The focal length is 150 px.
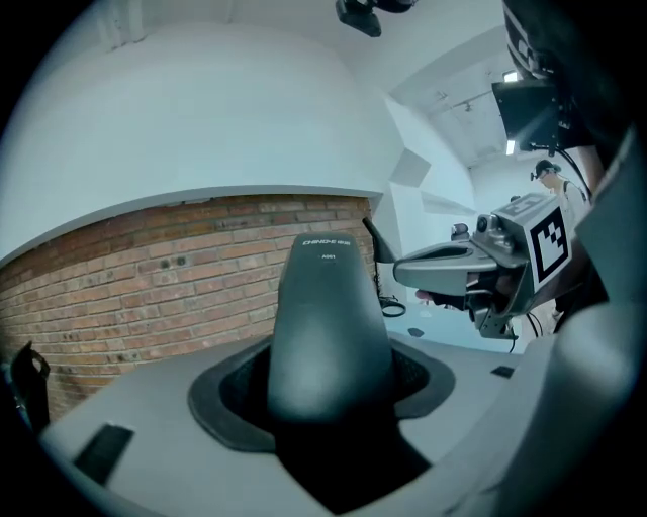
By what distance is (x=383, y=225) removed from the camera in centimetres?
92.5

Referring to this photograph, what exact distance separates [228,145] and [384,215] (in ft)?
2.895

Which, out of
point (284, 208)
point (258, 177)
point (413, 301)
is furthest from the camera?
point (413, 301)

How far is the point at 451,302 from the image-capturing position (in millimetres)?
159

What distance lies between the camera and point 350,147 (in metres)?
0.722

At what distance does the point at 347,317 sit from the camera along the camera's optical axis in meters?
0.074

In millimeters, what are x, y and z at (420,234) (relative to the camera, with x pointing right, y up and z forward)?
(681, 158, 952)

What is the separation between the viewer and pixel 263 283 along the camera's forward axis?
63.3 centimetres

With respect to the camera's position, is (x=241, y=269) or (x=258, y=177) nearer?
(x=258, y=177)

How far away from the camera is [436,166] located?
155.7cm

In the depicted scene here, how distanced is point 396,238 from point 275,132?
837mm

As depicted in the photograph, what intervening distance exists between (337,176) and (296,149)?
22.0 cm

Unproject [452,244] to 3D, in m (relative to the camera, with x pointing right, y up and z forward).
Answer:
(0.159, 0.015, 0.153)

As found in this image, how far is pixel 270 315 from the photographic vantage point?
641 millimetres

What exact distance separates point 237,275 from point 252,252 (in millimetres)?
112

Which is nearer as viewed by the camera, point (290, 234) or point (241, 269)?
point (241, 269)

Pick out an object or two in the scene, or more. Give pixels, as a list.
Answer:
- handset [329,324]
- brick wall [152,294]

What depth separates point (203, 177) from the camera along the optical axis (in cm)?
40.1
